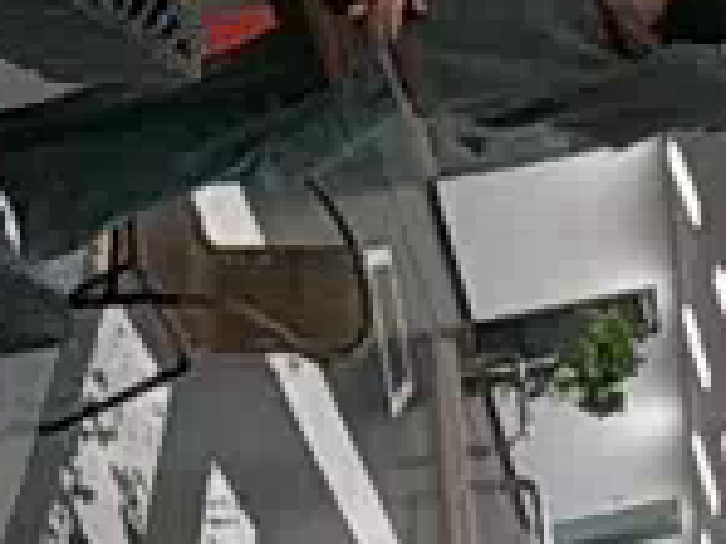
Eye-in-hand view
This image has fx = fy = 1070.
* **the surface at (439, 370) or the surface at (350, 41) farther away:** surface at (439, 370)
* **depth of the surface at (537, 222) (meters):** 8.34
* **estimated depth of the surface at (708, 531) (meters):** 7.98
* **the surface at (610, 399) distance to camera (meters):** 8.37
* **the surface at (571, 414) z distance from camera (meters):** 8.35
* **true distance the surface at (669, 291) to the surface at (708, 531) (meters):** 1.95
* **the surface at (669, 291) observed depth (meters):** 8.21
